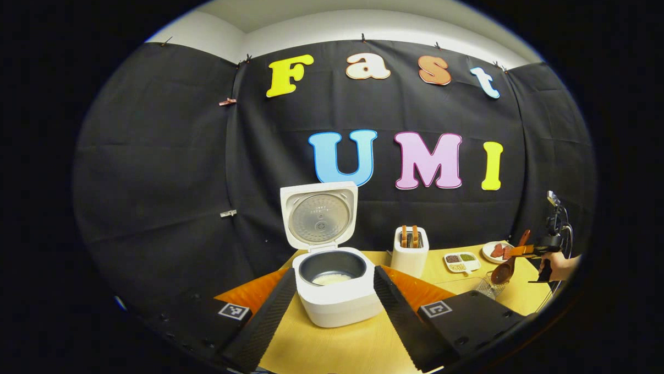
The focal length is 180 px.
[INFO] the surface at column 481, row 209 behind the rice cooker @ column 334, row 285 (depth): 36 cm
[INFO] distance between the rice cooker @ column 334, row 285 and the surface at column 378, row 314: 17 cm
[INFO] the surface at column 192, row 222 depth: 63 cm
[INFO] proximity winner the surface at column 275, row 259 vs the surface at column 262, row 146: The surface at column 262, row 146
[INFO] the surface at column 267, row 213 camera depth: 96 cm
[INFO] sensor-to-surface at column 378, row 314 distance: 34 cm
[INFO] camera range to the surface at column 290, row 204: 50 cm
